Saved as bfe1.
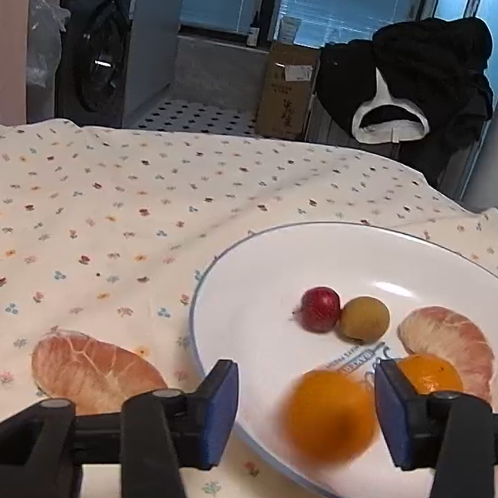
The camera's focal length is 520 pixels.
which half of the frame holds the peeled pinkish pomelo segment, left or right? Right.
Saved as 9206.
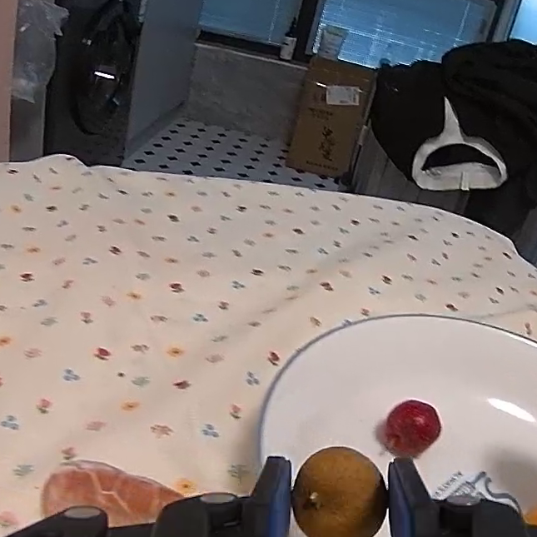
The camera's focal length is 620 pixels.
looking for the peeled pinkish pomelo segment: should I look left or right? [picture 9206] Left.
